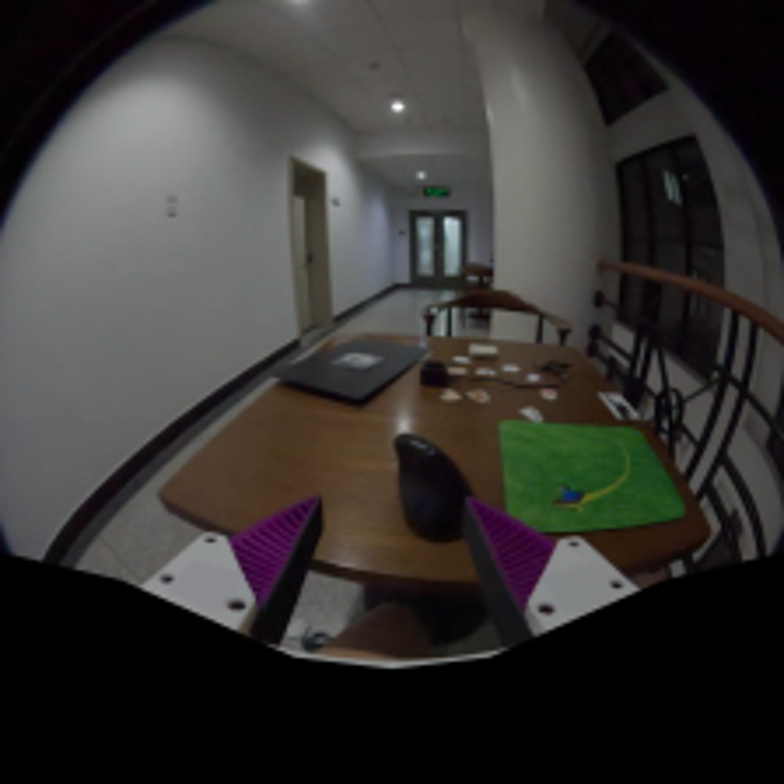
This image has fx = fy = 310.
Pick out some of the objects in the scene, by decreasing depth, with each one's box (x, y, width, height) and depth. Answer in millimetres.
1. wooden chair: [424, 290, 146, 56]; 1383 mm
2. black laptop: [276, 340, 151, 62]; 615 mm
3. small black box: [420, 360, 28, 28]; 557 mm
4. green mouse pad: [500, 420, 186, 112]; 314 mm
5. black vertical mouse: [396, 434, 76, 108]; 251 mm

